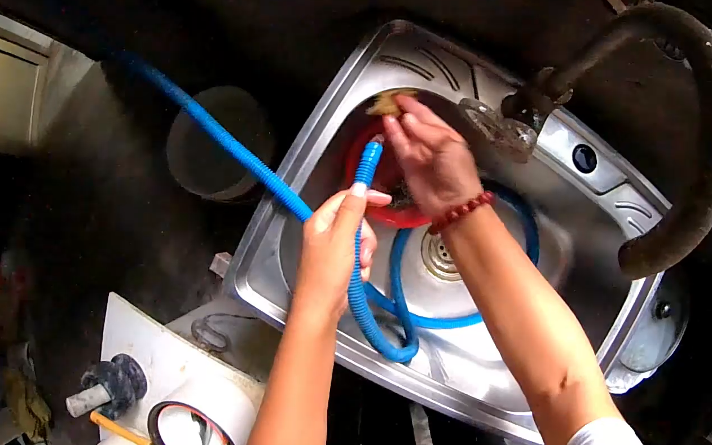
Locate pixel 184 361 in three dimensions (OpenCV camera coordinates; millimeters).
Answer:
(-334, 253, 564)

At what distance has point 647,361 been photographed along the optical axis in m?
0.619

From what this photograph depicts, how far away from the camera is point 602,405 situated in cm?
21.9

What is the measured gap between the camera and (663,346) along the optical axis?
23.71 inches

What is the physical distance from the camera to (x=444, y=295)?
571 millimetres

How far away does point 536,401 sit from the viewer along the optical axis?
10.84 inches

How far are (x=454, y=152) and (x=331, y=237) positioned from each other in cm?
14.0

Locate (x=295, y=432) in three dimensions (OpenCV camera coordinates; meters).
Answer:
(-0.059, 0.185, 0.265)

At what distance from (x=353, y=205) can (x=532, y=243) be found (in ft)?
1.278

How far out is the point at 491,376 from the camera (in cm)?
51.2

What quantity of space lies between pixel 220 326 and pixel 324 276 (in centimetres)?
60.0

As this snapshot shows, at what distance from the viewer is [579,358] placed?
0.850 ft

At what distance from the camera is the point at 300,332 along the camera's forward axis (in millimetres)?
286

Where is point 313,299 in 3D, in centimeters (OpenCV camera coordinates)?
(-3.7, 6.5, 28.8)

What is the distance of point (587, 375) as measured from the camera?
247mm
